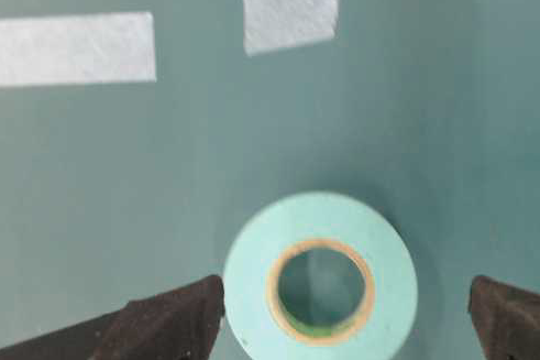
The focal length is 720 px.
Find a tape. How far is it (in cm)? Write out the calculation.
Location: (310, 357)
Opposite edges: (252, 357), (387, 222)
Size in pixels = √((387 − 252)² + (357 − 222)²) = 191 px
Real size ≈ 5.3 cm
Depth = focal length × real size / size in pixels = 720 × 5.3 / 191 = 20.0 cm
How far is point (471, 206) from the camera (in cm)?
20.2
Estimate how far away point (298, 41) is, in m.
0.197
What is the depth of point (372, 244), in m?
0.194
